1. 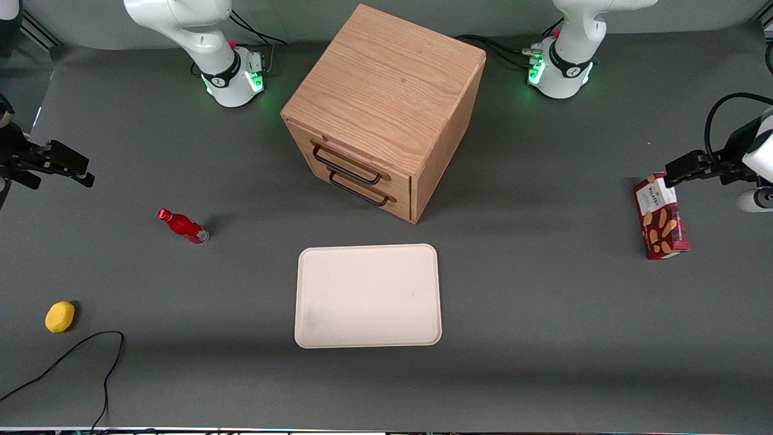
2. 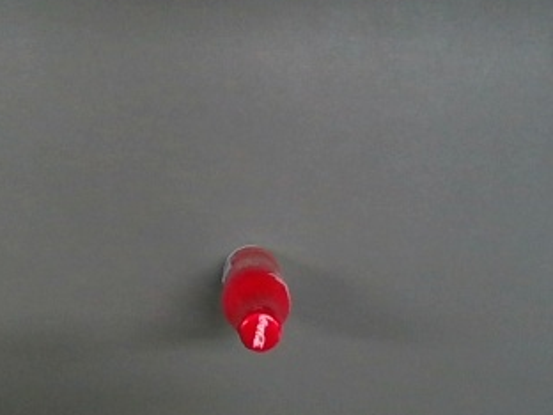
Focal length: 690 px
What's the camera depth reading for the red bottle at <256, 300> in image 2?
around 47.3 cm

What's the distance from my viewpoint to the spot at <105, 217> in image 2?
around 61.1 cm

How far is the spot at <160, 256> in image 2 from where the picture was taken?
around 61.9 cm

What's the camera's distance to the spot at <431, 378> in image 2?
around 65.3 cm

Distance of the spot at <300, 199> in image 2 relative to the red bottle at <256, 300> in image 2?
around 17.1 cm

